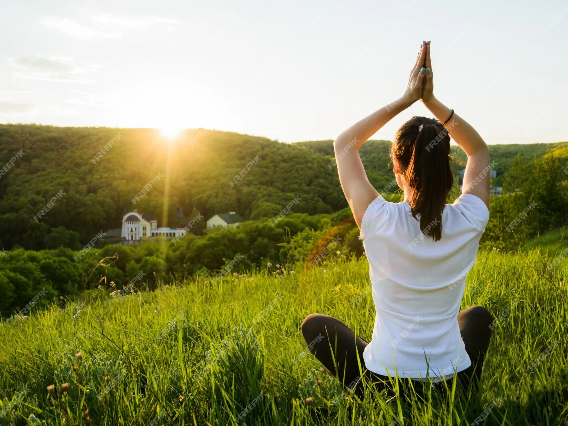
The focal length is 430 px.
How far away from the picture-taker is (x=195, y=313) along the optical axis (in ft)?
11.0

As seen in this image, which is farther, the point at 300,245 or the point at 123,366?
the point at 300,245

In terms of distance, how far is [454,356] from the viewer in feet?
5.57

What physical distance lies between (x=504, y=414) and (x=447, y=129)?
1.17 meters

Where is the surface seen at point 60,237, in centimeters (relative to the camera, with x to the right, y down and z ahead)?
(-3380, 368, 6536)

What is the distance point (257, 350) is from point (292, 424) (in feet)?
1.84

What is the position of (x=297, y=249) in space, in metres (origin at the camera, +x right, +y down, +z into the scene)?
(0.52, 1.37, 16.23)

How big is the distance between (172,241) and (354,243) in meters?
44.8

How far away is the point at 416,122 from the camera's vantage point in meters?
1.69

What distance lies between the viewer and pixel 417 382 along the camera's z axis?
1681 millimetres

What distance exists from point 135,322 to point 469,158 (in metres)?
2.65

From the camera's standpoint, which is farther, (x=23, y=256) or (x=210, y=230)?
(x=210, y=230)

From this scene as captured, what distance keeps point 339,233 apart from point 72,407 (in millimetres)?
17234

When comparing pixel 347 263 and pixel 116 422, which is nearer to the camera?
pixel 116 422

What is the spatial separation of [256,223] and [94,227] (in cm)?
3978

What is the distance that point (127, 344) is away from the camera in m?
2.64

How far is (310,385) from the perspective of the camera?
190cm

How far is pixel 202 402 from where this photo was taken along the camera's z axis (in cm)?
189

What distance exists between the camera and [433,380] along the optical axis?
1.68 metres

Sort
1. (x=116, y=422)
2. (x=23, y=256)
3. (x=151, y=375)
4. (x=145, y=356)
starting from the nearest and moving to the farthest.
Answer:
(x=116, y=422)
(x=151, y=375)
(x=145, y=356)
(x=23, y=256)

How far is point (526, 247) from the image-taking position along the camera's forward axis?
28.4 ft

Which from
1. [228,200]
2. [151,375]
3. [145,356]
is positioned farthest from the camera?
[228,200]

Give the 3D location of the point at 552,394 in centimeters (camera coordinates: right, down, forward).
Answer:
(112, 75, 179)
